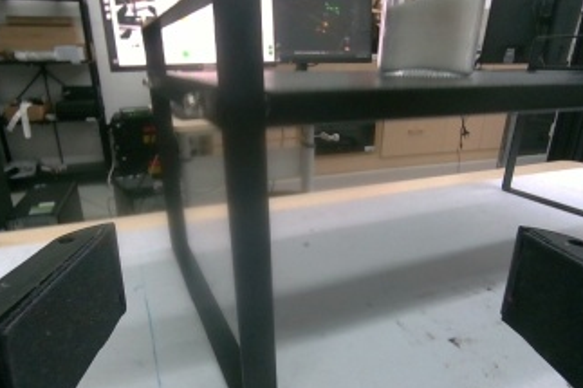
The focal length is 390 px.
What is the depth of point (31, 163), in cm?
274.5
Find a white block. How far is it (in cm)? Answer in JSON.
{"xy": [430, 35], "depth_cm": 23.8}
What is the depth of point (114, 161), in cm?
266.1
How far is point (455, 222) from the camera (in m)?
0.412
